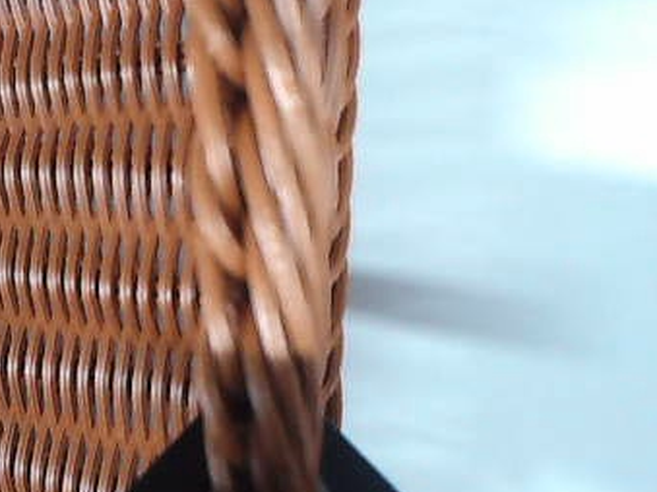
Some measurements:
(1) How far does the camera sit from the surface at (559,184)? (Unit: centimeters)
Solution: I'd estimate 20.0 centimeters.
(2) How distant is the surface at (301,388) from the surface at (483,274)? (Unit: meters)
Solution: They're about 0.114 meters apart.
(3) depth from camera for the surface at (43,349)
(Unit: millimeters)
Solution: Roughly 198 millimeters from the viewpoint.
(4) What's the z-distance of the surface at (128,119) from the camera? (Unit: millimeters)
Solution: Roughly 186 millimeters from the viewpoint.
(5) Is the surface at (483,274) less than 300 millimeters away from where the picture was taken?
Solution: Yes
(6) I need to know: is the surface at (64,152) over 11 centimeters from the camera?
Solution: Yes
